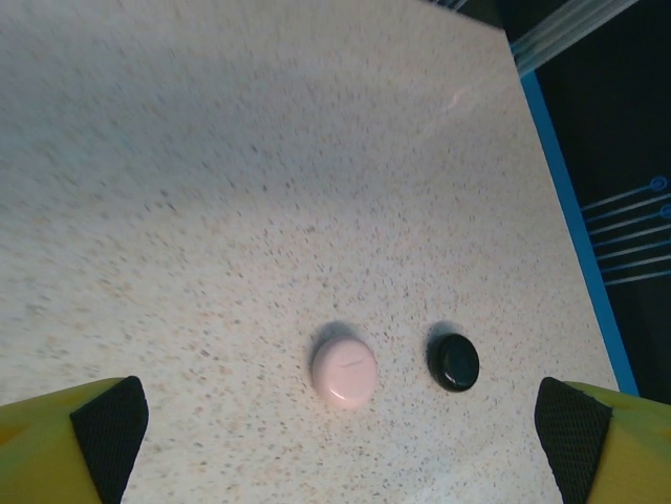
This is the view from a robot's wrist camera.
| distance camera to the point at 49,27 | 25 cm |
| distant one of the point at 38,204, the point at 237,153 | the point at 237,153 |
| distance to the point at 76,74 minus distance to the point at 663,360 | -26 cm |
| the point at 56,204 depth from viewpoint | 23 cm |
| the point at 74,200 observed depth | 23 cm |
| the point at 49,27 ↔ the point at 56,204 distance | 12 cm |
